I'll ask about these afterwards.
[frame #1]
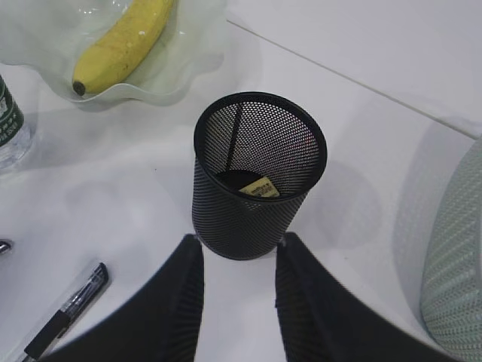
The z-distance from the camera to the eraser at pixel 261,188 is 12 inches.
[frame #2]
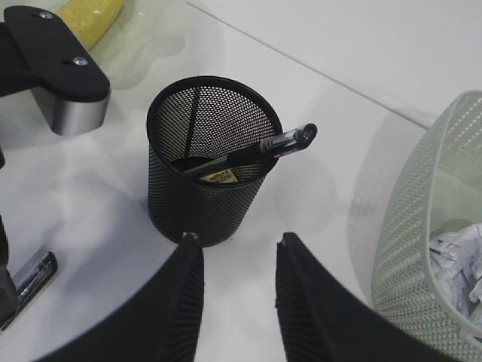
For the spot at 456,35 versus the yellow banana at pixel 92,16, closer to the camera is the yellow banana at pixel 92,16.
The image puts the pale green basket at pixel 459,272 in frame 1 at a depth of 9 inches.
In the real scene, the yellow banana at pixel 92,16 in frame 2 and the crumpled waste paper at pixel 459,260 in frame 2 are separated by 15 inches, point to point.
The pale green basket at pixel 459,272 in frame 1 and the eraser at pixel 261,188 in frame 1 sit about 6 inches from each other.
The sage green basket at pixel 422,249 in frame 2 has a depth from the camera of 9 inches.
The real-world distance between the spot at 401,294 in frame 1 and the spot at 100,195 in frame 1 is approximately 10 inches.
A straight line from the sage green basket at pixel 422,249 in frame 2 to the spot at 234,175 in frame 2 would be 6 inches long.
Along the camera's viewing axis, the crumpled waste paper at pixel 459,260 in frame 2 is 11 inches out.
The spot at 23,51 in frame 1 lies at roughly 13 inches from the camera.
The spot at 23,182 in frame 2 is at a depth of 11 inches.
